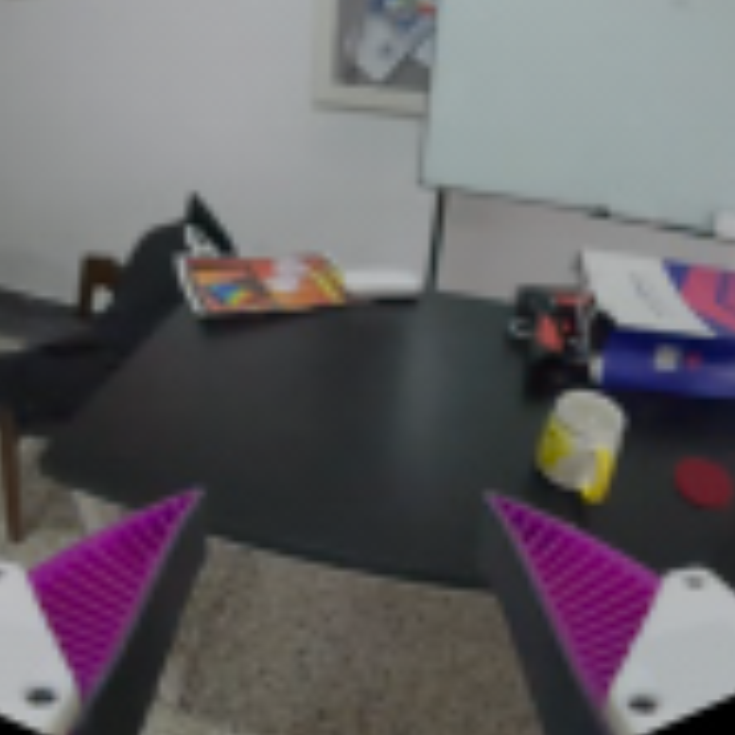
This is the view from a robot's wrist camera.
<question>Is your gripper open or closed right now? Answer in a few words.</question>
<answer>It is open.</answer>
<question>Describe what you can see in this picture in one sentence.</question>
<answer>A gripper with purple ridged fingers faces a dark table holding a white and yellow mug, a colourful book or magazine and other items, with a chair to the left and a whiteboard behind.</answer>
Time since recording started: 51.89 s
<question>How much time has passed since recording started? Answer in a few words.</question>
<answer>51.89 seconds</answer>
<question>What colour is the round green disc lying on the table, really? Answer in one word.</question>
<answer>Red</answer>
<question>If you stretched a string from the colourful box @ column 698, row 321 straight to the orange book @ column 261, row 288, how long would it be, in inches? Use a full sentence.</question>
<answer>The distance separating the colourful box @ column 698, row 321 and the orange book @ column 261, row 288 is roughly 28.8 inches.</answer>
